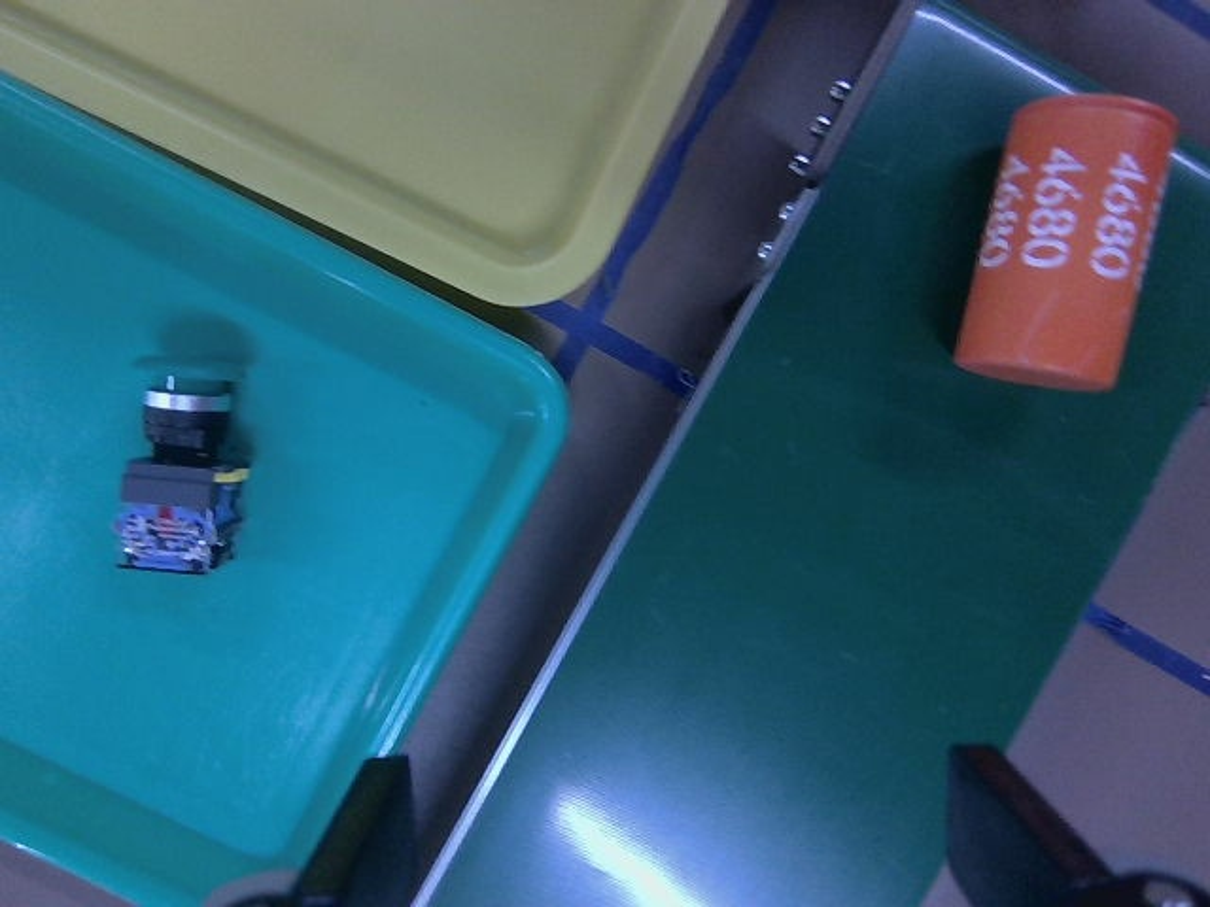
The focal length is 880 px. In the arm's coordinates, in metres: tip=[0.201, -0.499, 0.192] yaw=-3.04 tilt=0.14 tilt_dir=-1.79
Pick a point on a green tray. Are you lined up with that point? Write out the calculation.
Green tray: at (191, 718)
Where the gripper would land: (630, 638)
Offset right in the image ≈ -0.171 m
Offset up in the image ≈ -0.040 m
Image right, in the arm's axes = (cos(yaw), sin(yaw)) = (cos(-3.04), sin(-3.04)) = (-0.995, -0.101)
Image up, in the arm's axes = (-sin(yaw), cos(yaw)) = (0.101, -0.995)
Move = offset right * image right + offset up * image up = -0.171 * (-0.995, -0.101) + (-0.040) * (0.101, -0.995) = (0.166, 0.057) m
Goal = tip + move = (0.201, -0.499) + (0.166, 0.057) = (0.367, -0.442) m
Distance to move = sqrt(0.166^2 + 0.057^2) = 0.176 m
Lined up (within 0.02 m)? 0.176 >= 0.02, so no
